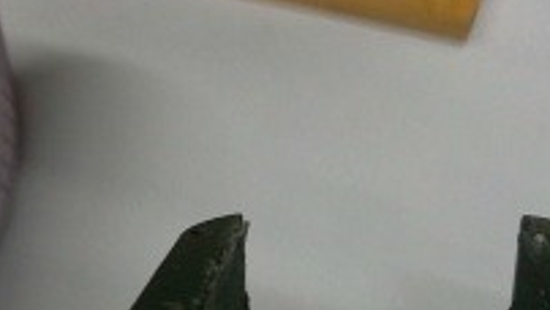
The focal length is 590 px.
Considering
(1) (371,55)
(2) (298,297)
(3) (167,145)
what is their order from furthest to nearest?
(1) (371,55)
(3) (167,145)
(2) (298,297)

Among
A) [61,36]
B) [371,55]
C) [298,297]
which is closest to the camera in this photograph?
[298,297]

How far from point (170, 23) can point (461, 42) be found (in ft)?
0.343

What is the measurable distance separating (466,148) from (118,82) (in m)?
0.115

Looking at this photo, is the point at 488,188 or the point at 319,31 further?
the point at 319,31

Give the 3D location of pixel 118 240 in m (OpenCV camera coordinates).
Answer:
(-0.041, 0.023, 0.160)

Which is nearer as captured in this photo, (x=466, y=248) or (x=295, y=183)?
(x=466, y=248)

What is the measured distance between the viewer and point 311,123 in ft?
0.605

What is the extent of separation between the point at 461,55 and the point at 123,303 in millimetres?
135

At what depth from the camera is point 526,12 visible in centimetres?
21.5

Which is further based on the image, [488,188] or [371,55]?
[371,55]

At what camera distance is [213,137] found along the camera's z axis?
184mm

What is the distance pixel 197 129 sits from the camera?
0.187 meters

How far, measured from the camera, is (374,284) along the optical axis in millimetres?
143

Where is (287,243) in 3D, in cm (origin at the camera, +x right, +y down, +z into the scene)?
(0.3, 2.3, 15.4)

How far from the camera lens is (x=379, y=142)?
0.579 ft

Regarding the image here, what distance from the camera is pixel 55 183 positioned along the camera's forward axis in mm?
176

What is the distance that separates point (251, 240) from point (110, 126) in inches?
2.54

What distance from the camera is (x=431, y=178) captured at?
0.543 feet

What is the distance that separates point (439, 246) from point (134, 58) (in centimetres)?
12.4

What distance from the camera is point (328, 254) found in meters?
0.151

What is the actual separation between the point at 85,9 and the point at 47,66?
0.111 ft

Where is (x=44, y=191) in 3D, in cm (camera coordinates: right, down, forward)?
(-6.5, 1.1, 17.4)
